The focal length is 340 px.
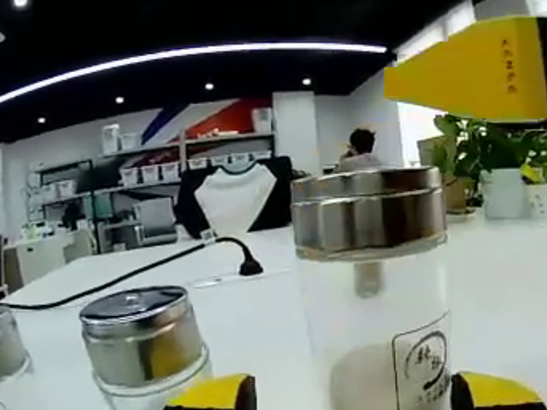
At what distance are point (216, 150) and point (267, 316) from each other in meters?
4.857

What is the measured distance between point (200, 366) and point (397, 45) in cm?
454.3

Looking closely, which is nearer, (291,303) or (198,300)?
(291,303)

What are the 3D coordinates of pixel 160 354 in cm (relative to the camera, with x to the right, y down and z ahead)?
(-3.8, 4.5, 9.4)

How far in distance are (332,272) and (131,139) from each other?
5.447 metres

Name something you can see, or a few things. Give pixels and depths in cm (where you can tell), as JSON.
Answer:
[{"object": "black cable", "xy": [137, 273]}, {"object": "seasoning bottle", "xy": [372, 329], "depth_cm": 9.3}, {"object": "small label", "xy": [423, 364], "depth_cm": 9.1}]

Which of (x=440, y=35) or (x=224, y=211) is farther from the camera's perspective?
(x=440, y=35)

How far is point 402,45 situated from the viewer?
3.716 meters

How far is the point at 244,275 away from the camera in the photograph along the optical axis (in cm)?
49.1

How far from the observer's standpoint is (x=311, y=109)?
5196 millimetres

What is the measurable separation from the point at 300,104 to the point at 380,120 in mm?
1333

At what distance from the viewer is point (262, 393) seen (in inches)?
7.23

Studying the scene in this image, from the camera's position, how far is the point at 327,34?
4025mm

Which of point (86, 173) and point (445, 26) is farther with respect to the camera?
point (86, 173)

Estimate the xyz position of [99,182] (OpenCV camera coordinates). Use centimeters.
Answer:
(-193.7, -27.0, 334.5)

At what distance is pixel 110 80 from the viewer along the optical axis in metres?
4.294

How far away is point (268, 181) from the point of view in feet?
3.942

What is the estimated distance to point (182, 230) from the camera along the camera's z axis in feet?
3.970
